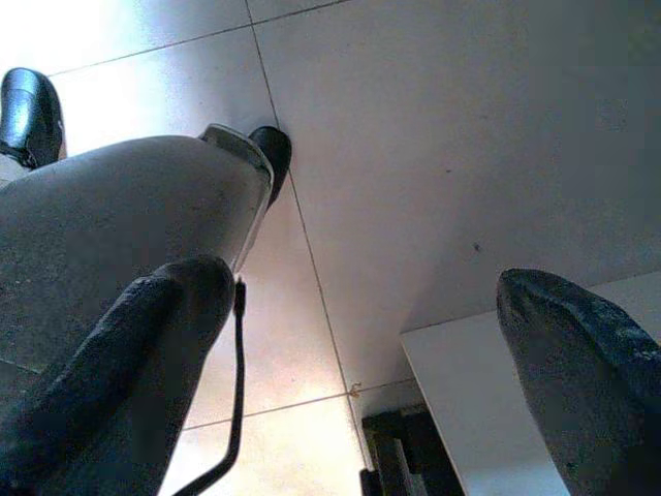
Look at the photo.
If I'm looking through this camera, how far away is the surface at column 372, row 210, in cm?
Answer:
about 62.2 cm
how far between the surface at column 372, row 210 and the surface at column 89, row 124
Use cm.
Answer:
about 41.3 cm
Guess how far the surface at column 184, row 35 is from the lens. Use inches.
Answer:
about 21.7 in
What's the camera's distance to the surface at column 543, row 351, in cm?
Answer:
about 8.1 cm
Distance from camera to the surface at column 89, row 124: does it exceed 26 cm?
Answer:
yes
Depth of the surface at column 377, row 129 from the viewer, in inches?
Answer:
about 23.2 in
